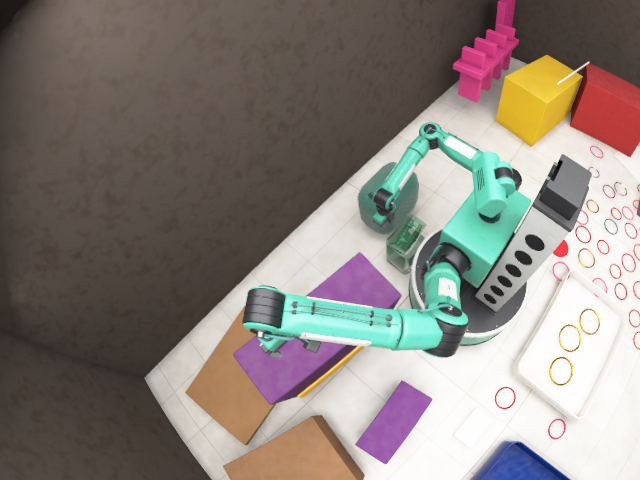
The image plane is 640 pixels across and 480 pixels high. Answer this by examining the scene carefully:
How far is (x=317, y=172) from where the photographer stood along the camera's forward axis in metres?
1.780

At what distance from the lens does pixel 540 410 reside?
115.0 cm

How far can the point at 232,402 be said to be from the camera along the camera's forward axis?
57.73 inches

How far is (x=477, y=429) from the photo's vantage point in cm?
118.4

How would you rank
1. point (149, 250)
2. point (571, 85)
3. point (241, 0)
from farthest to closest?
1. point (571, 85)
2. point (149, 250)
3. point (241, 0)

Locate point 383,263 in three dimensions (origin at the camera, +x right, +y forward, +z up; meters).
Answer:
(0.349, 1.726, -0.129)

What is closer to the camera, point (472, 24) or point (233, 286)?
point (233, 286)

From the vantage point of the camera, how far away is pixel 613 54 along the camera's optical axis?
157.0 centimetres

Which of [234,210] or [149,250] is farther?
[234,210]

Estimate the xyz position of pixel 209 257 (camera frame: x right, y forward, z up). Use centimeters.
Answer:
(-55.6, 153.6, -8.8)

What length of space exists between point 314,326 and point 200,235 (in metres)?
1.048

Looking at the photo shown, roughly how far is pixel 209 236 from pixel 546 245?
1363 millimetres

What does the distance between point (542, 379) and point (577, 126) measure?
199.8 centimetres

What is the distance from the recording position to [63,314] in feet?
3.348

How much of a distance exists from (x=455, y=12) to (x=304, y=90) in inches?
58.89

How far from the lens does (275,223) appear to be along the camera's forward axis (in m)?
1.773

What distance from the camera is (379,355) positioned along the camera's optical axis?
1.488m

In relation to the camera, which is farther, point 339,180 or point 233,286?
point 339,180

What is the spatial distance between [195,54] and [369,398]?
5.311 feet

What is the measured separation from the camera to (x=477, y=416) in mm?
1215

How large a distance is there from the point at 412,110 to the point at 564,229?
176.6 cm

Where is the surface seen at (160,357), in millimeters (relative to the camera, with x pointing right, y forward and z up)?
(-961, 1666, -708)

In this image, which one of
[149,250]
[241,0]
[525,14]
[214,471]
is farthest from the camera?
[525,14]
